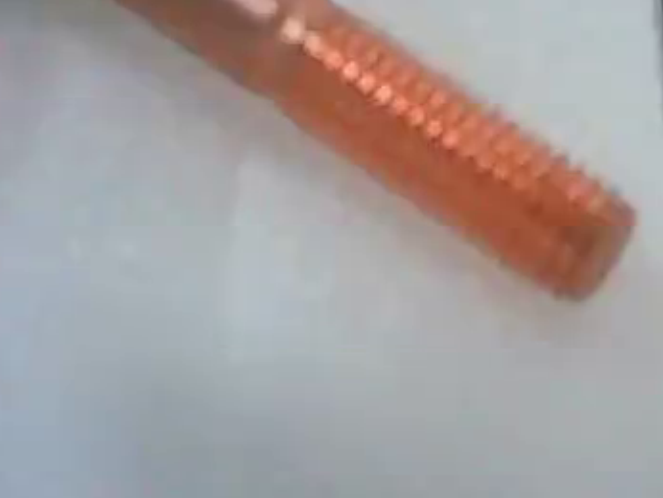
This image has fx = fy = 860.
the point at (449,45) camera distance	6 in
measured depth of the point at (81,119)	6 in
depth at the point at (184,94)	6 in
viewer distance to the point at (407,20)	6 in
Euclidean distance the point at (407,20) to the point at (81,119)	2 in
